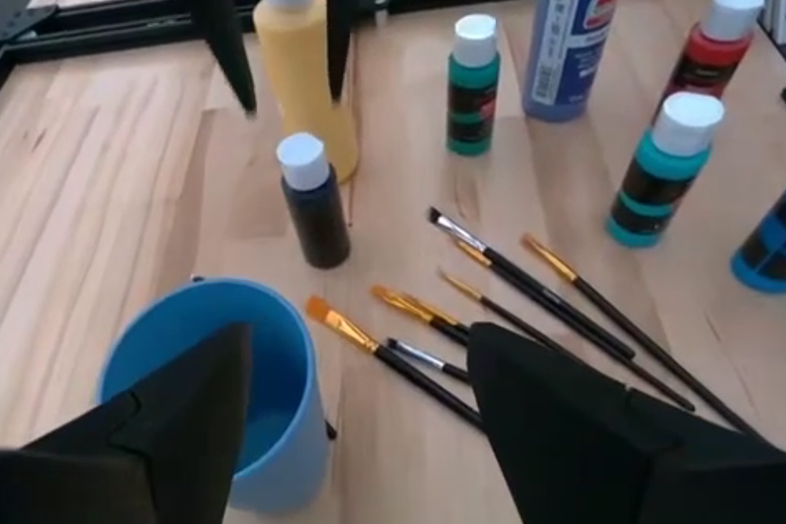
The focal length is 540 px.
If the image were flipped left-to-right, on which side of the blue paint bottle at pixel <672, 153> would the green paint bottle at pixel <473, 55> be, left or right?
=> Right
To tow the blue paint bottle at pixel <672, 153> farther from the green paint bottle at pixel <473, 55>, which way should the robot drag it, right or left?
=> Right
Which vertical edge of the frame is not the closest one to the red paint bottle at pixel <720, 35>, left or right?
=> Left
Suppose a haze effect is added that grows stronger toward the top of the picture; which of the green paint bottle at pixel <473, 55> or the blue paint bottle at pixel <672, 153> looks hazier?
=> The green paint bottle
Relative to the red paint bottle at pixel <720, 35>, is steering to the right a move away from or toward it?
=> Toward
